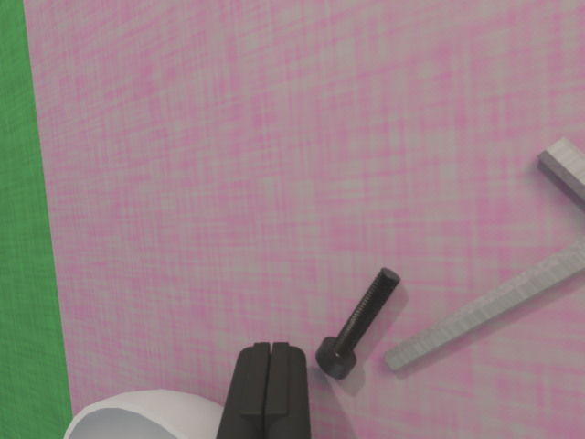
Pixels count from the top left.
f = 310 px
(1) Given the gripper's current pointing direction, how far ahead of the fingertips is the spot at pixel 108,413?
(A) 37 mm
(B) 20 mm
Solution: B
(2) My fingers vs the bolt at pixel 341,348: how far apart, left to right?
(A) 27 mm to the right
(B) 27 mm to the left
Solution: A
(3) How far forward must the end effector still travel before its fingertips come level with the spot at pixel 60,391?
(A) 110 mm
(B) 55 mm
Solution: A
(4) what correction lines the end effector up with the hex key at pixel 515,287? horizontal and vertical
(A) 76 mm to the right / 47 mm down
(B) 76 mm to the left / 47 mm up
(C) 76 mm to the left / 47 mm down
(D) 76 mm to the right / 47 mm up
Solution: D
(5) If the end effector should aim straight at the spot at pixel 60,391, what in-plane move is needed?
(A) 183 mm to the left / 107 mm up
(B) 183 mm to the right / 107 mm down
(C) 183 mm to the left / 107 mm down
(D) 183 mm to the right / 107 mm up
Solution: C
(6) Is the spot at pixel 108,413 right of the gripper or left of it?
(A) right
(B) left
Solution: B
